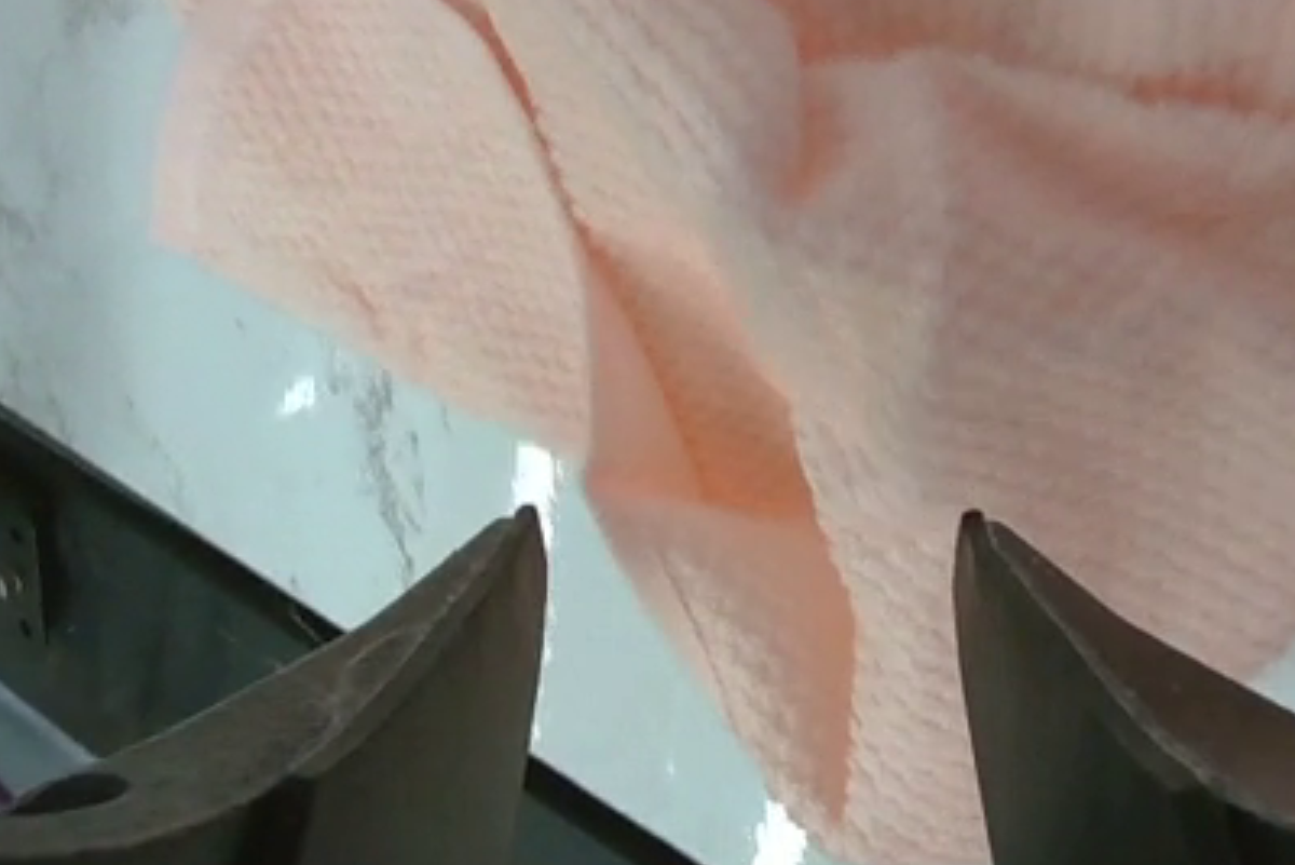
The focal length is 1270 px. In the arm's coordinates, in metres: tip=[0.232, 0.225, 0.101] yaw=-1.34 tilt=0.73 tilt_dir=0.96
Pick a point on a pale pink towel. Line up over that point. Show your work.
Pale pink towel: pixel (1014, 69)
Going straight down, the gripper lands at: (885, 439)
Error right in the picture ≈ 0.005 m
Error up in the picture ≈ 0.049 m
Picture right, in the arm's axes = (cos(yaw), sin(yaw)) = (cos(-1.34), sin(-1.34)) = (0.229, -0.973)
Picture up, in the arm's axes = (-sin(yaw), cos(yaw)) = (0.973, 0.229)
Move = error right × picture right + error up × picture up = 0.005 × (0.229, -0.973) + 0.049 × (0.973, 0.229) = (0.049, 0.006) m
Goal = tip + move = (0.232, 0.225) + (0.049, 0.006) = (0.281, 0.231) m
Distance to move = √(0.049² + 0.006²) = 0.049 m
Lined up before moving (within 0.02 m)? 0.049 ≥ 0.02, so no
